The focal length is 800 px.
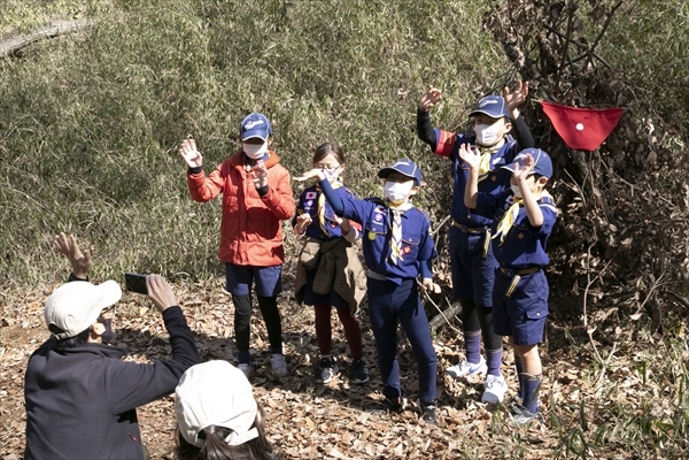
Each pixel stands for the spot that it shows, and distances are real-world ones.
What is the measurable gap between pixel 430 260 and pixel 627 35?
499cm

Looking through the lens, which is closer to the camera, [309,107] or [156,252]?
[156,252]

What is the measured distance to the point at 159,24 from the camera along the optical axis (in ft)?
33.2

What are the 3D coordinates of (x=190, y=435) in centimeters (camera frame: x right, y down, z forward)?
(-51, 68, 263)

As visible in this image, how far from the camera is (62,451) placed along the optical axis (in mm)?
3127

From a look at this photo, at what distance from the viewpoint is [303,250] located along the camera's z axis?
18.7ft

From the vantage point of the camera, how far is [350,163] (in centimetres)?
897

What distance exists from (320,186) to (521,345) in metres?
1.58

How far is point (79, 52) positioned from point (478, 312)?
742 cm

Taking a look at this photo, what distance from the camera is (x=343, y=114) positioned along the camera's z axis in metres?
9.73

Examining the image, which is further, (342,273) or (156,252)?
(156,252)

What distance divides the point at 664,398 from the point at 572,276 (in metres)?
1.64

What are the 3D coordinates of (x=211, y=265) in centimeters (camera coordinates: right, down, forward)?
(-128, 34, 770)

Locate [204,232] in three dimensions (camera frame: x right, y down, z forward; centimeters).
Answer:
(-141, 3, 803)

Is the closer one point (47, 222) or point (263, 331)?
point (263, 331)

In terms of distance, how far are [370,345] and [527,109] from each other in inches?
89.0

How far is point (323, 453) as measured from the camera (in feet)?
16.6

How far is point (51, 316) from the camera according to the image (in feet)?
10.3

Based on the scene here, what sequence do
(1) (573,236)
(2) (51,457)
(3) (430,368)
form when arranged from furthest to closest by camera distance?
(1) (573,236), (3) (430,368), (2) (51,457)

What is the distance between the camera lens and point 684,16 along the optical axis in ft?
26.0

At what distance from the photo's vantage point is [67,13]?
12156 millimetres

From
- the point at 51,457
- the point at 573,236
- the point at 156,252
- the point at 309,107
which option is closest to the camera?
the point at 51,457

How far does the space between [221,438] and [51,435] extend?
94cm
